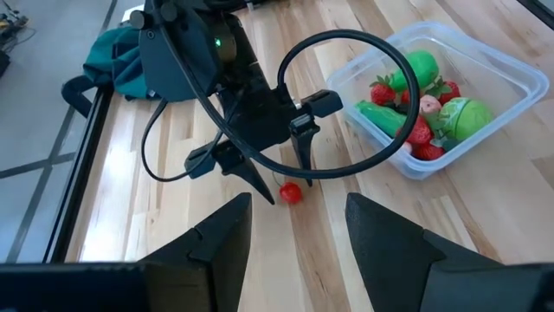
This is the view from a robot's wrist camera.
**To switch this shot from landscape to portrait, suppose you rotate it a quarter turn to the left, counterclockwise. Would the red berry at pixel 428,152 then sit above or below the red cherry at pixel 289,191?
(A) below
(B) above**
B

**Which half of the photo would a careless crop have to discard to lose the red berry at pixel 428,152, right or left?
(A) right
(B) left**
A

